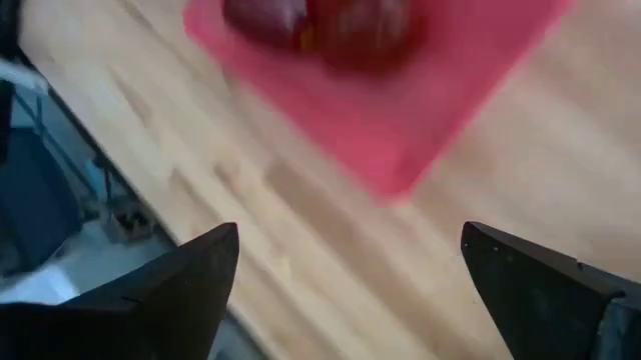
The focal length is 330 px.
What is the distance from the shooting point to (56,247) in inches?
49.37

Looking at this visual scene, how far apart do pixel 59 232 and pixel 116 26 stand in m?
1.207

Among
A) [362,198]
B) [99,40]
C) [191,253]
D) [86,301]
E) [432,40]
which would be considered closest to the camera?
[86,301]

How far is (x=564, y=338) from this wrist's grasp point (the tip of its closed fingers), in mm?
59

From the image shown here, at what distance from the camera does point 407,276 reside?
0.305 m

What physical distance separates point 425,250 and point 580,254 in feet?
0.370

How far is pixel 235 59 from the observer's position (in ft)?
1.095

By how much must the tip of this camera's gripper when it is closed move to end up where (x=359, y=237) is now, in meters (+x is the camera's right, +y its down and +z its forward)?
(0.021, 0.038, 0.213)

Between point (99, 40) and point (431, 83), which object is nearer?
point (431, 83)

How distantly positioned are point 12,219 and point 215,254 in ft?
5.455

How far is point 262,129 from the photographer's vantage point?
1.175 ft

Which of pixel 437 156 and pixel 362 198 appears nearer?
pixel 437 156

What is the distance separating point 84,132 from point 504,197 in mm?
617

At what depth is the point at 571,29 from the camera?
0.714 ft

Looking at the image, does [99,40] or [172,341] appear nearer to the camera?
[172,341]

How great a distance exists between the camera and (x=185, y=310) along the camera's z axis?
73 mm

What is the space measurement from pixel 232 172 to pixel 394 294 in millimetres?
227

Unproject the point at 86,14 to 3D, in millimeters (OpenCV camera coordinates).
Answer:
(-356, -246, 477)

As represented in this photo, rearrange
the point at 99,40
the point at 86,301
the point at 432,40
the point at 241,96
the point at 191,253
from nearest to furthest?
the point at 86,301 < the point at 191,253 < the point at 432,40 < the point at 241,96 < the point at 99,40

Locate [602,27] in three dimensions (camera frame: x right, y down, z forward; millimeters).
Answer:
(179, -100, 210)

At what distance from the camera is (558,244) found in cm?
24.2

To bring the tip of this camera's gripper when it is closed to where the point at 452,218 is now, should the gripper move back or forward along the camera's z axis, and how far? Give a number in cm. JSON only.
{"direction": "forward", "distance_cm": 16.7}

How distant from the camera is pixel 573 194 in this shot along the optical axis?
232 mm

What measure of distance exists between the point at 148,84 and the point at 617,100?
49.2 centimetres

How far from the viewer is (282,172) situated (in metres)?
0.355

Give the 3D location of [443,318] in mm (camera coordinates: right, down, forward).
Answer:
(105, 125, 295)

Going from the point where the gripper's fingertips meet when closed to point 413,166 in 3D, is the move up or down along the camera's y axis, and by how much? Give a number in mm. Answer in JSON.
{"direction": "up", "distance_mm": 31}
